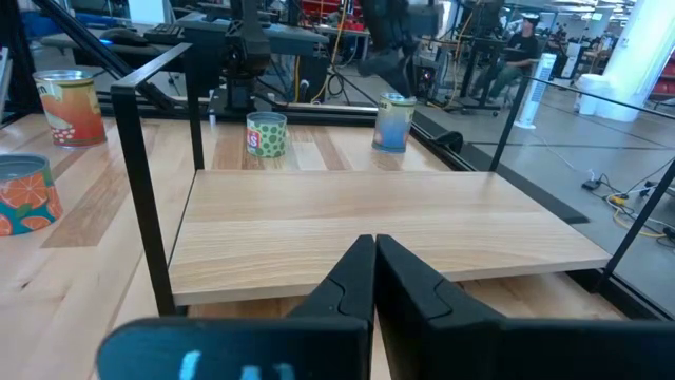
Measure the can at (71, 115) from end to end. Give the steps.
True span ≈ 11.0 cm
Endpoints: (61, 70), (79, 146)
Span in pixels = √((79 − 61)² + (146 − 70)²) = 78 px
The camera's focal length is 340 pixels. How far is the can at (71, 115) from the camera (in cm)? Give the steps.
Depth = focal length × true span / span in pixels = 340 × 11.0 / 78 = 47.9 cm
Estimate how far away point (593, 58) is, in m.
4.429
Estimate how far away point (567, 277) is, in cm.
37.6
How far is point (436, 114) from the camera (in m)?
4.742
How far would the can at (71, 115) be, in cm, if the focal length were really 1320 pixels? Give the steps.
Depth = focal length × true span / span in pixels = 1320 × 11.0 / 78 = 186.2 cm
